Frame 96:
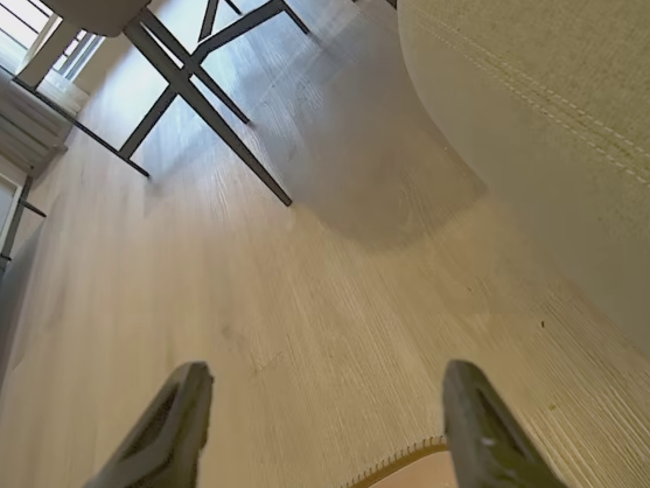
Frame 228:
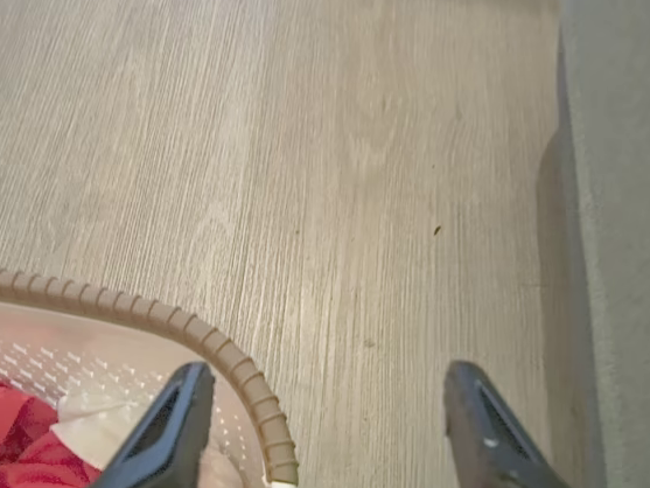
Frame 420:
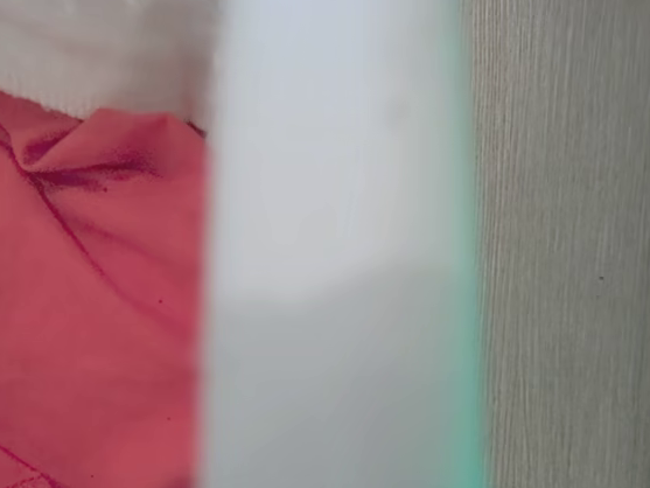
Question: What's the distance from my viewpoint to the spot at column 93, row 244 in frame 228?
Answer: 15.1 inches

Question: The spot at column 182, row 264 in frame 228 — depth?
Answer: 14.7 inches

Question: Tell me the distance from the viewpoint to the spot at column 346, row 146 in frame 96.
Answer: 42.9 inches

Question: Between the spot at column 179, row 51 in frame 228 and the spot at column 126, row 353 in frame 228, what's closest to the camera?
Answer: the spot at column 126, row 353 in frame 228

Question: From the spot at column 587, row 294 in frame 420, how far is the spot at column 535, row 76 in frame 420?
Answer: 4.5 inches

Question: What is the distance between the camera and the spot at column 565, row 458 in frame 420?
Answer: 11.6 inches

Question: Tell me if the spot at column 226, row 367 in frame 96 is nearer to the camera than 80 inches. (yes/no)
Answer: yes

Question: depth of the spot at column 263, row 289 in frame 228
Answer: 14.3 inches

